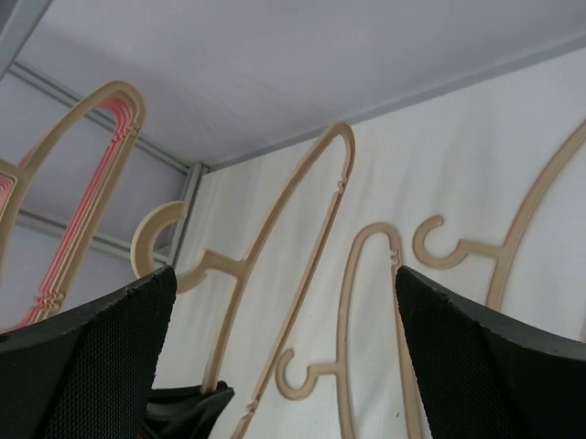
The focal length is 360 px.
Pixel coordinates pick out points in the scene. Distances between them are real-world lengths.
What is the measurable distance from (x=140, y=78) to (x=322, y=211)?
0.464 m

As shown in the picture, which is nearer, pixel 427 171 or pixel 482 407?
pixel 482 407

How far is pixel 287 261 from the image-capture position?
660 millimetres

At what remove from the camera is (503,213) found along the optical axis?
17.87 inches

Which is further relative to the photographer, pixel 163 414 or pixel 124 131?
pixel 124 131

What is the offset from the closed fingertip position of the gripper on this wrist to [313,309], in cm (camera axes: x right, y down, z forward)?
(3.7, 12.1, 43.1)

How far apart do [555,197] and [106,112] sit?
2.943ft

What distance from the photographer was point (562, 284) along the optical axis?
38.5 centimetres

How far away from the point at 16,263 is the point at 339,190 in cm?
64.2

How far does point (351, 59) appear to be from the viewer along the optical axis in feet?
1.948

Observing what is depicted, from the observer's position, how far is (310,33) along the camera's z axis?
0.561 m

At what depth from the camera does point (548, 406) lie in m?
0.062

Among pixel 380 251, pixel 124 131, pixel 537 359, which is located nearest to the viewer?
pixel 537 359

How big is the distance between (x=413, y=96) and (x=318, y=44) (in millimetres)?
191

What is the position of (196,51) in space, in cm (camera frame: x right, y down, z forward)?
(-17.3, -30.7, 63.8)

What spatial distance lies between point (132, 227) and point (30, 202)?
0.219 metres

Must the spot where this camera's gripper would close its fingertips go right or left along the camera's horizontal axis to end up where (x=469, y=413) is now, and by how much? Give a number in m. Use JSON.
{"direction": "right", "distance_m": 0.047}

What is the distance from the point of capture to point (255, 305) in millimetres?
668

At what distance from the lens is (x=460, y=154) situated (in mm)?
526

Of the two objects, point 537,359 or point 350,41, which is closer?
point 537,359

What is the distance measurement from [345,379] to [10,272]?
2.163ft

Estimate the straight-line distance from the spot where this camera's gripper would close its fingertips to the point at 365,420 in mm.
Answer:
400

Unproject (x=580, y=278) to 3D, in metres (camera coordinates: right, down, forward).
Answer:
(0.306, 0.060, 0.378)

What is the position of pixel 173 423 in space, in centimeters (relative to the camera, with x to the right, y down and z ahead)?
(-10.5, 17.8, 31.4)

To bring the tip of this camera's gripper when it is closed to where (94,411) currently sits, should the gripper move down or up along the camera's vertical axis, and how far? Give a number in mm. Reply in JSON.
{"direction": "down", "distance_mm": 26}

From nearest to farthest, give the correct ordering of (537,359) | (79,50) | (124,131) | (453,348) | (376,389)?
(537,359), (453,348), (376,389), (124,131), (79,50)

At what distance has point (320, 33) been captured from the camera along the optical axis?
1.832ft
